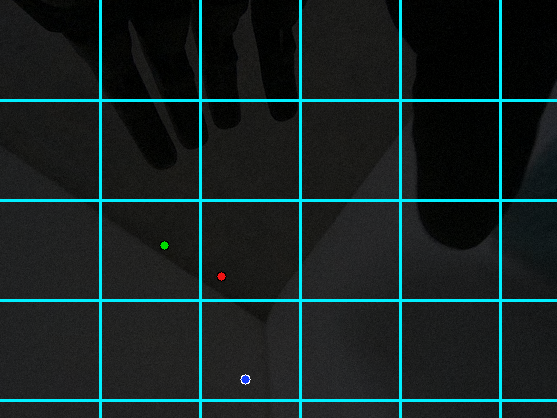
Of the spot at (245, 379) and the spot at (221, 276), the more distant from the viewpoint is the spot at (221, 276).
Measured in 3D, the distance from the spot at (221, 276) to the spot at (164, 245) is 0.094 m.
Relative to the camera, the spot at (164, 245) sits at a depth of 0.500 m.
